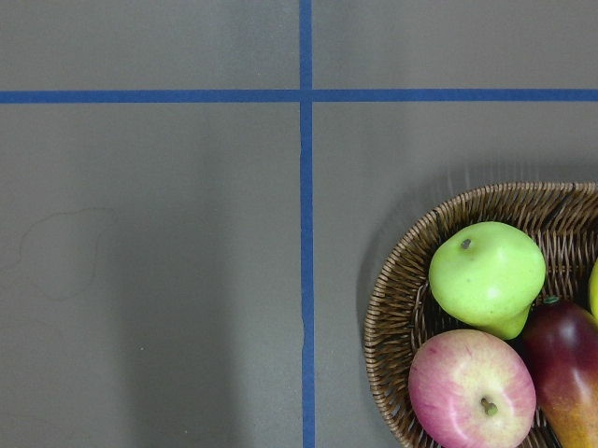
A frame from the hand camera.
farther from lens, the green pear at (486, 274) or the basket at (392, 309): the basket
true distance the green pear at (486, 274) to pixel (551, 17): 233mm
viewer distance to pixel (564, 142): 358mm
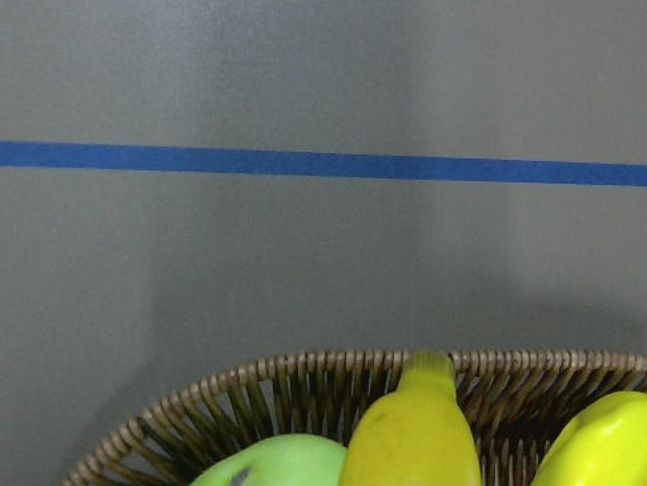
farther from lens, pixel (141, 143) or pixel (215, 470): pixel (141, 143)
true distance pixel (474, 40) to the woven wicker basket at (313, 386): 169mm
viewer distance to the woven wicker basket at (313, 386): 214mm
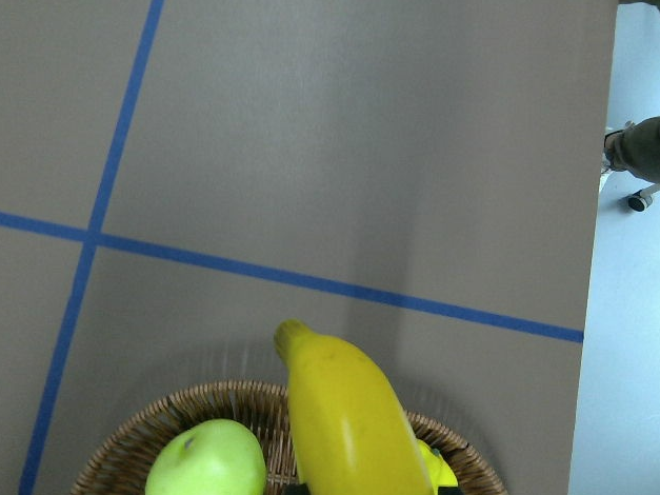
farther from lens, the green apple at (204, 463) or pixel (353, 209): pixel (353, 209)
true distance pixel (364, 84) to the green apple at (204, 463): 314mm
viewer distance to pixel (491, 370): 393mm
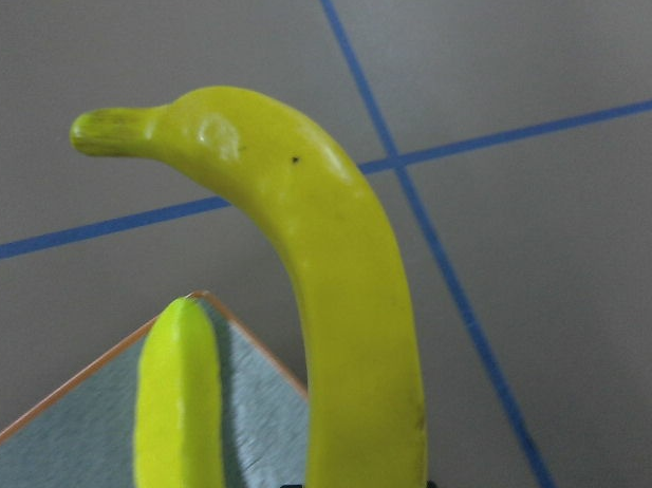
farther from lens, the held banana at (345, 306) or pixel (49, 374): pixel (49, 374)
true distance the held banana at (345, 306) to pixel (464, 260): 272mm
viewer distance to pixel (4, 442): 229mm
